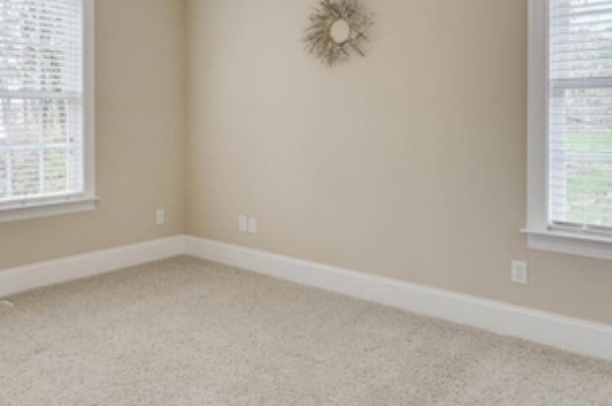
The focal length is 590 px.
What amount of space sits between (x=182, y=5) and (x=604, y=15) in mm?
3217

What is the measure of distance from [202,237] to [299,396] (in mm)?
2580

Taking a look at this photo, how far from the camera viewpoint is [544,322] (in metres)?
3.47

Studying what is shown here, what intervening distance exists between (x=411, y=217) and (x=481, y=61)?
3.43ft

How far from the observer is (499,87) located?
3461 millimetres

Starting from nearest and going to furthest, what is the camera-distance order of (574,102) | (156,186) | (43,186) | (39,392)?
(39,392) → (574,102) → (43,186) → (156,186)

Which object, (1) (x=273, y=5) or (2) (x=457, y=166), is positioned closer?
(2) (x=457, y=166)

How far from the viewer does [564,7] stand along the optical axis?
3212 millimetres

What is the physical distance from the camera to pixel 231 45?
4.67 meters

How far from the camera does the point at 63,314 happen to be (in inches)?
139

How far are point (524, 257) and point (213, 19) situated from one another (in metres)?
2.96

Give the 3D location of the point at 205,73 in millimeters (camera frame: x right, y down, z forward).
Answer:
(-879, -1117, 4879)

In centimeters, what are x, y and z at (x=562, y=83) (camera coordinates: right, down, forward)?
(132, -64, 327)

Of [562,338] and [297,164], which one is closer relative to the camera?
[562,338]

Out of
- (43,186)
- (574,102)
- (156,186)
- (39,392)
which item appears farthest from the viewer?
(156,186)

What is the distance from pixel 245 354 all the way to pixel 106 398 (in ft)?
2.61

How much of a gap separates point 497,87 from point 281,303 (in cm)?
187

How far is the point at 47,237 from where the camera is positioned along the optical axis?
408 cm

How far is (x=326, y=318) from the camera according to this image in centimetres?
372

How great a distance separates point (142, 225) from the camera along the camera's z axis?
4786mm

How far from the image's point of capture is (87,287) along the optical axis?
4.08 meters

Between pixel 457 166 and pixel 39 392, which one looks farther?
pixel 457 166

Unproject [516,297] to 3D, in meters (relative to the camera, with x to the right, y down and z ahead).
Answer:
(1.13, 0.50, 3.56)
